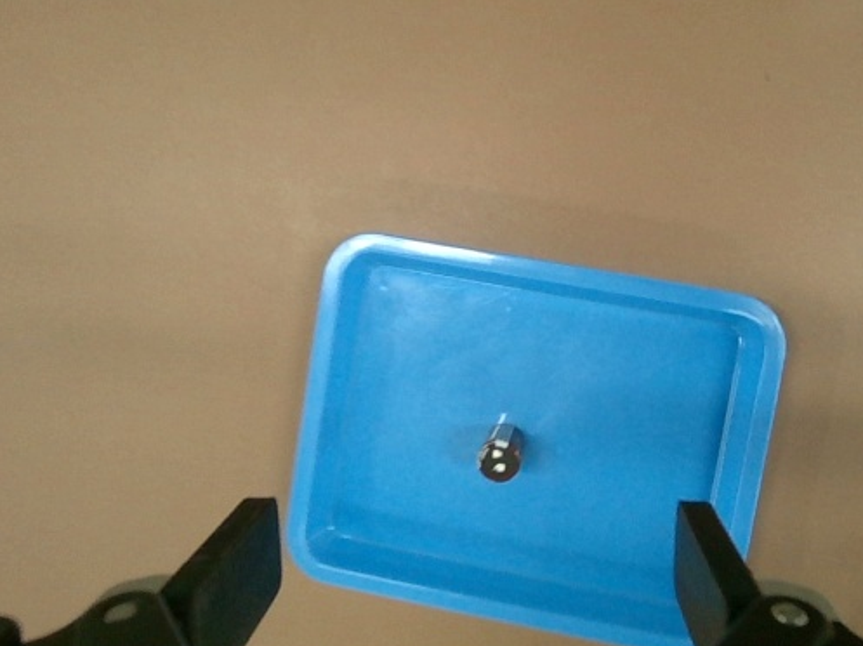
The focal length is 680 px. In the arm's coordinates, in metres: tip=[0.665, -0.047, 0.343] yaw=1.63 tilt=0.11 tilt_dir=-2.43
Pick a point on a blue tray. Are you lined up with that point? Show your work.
Blue tray: at (636, 381)
Going straight down, the gripper lands at: (538, 366)
Error right in the image ≈ 0.074 m
Error up in the image ≈ -0.010 m
Image right, in the arm's axes = (cos(yaw), sin(yaw)) = (cos(1.63), sin(1.63)) = (-0.059, 0.998)
Image up, in the arm's axes = (-sin(yaw), cos(yaw)) = (-0.998, -0.059)
Move = error right × image right + error up × image up = 0.074 × (-0.059, 0.998) + (-0.010) × (-0.998, -0.059) = (0.006, 0.074) m
New position = tip + move = (0.665, -0.047) + (0.006, 0.074) = (0.671, 0.027) m
Length of the move = √(0.006² + 0.074²) = 0.074 m
Lined up (within 0.02 m)? 0.074 ≥ 0.02, so no
